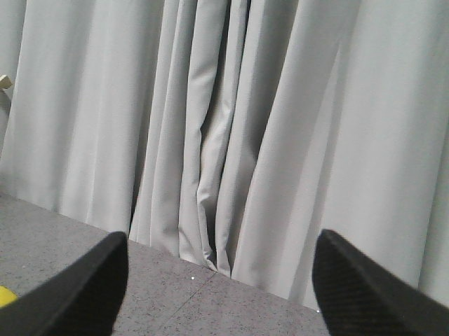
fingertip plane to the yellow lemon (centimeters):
18.1
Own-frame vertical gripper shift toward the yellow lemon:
down
